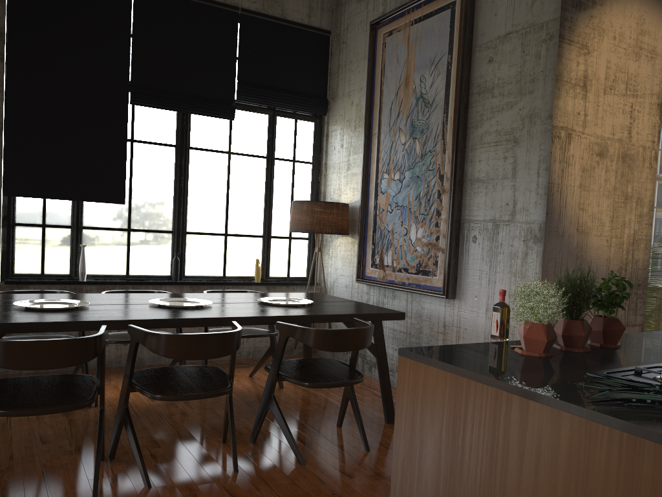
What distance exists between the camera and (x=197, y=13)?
6.85 metres

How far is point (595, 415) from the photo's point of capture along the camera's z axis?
1.38 meters

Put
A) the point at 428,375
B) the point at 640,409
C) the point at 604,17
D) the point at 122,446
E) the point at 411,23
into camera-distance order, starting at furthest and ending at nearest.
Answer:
the point at 411,23
the point at 604,17
the point at 122,446
the point at 428,375
the point at 640,409

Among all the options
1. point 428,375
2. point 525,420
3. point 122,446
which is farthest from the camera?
point 122,446

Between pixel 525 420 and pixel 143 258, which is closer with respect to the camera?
pixel 525 420

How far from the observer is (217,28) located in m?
6.98

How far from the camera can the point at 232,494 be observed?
11.8ft

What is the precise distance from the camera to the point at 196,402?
17.9ft

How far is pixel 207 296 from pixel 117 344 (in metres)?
1.78

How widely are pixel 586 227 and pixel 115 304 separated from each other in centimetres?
405

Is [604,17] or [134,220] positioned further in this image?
[134,220]

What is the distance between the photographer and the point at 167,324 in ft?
13.4

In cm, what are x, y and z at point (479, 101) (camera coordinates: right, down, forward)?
(139, -155, 538)

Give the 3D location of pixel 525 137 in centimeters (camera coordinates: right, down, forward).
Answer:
(167, -111, 490)

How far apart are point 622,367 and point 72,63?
6.27 meters

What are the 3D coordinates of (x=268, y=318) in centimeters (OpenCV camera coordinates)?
(-49, 40, 448)

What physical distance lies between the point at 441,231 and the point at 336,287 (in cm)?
221

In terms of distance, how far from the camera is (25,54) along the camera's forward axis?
599 cm

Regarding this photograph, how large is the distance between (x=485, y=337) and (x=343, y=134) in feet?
11.4

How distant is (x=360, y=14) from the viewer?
7193 millimetres

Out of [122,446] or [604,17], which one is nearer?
[122,446]

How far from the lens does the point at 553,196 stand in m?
4.73

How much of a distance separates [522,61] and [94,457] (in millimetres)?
4650
